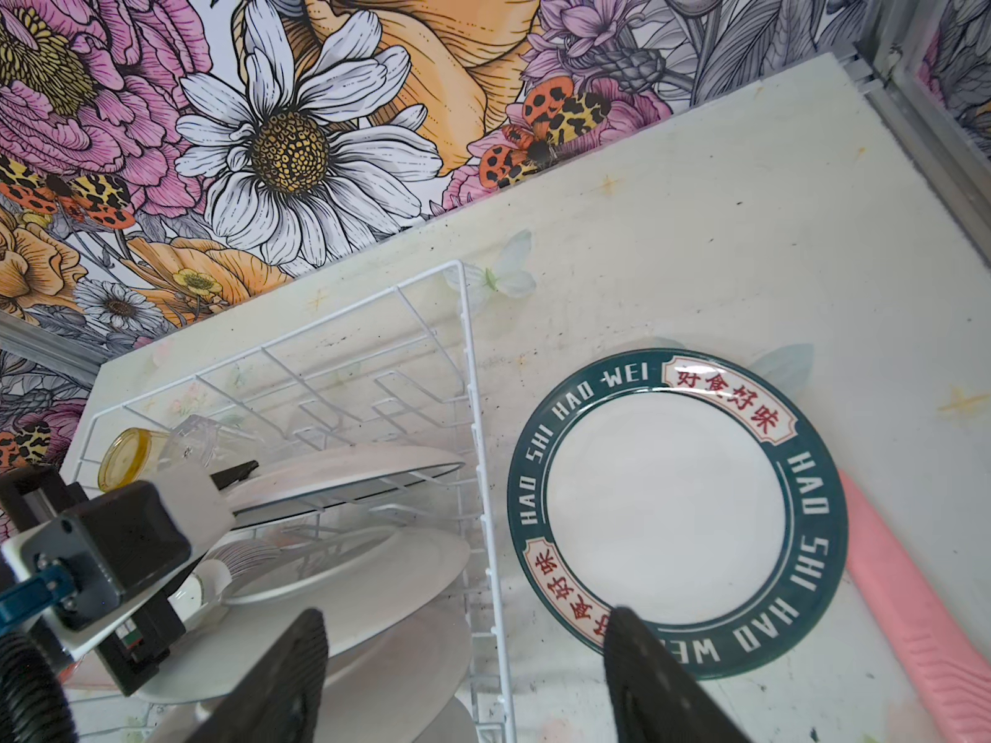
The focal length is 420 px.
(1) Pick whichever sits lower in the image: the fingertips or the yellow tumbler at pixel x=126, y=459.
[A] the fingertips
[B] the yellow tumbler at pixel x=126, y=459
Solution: A
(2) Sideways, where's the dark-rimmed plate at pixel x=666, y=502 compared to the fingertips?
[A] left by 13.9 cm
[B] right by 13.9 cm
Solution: B
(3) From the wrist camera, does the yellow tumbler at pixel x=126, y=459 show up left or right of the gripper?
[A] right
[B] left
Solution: B
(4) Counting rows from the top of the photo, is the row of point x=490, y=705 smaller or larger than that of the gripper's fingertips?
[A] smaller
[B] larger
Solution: B
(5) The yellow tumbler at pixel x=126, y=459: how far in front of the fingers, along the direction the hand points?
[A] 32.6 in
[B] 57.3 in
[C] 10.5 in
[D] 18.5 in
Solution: C
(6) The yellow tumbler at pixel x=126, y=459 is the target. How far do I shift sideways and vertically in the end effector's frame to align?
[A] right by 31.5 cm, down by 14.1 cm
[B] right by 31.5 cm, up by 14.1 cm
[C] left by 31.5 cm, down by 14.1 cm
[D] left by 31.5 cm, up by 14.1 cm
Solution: C
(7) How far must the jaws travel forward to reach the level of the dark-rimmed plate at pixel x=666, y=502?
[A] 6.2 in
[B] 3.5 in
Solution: A
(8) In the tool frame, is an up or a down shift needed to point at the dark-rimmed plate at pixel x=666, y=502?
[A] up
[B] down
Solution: B
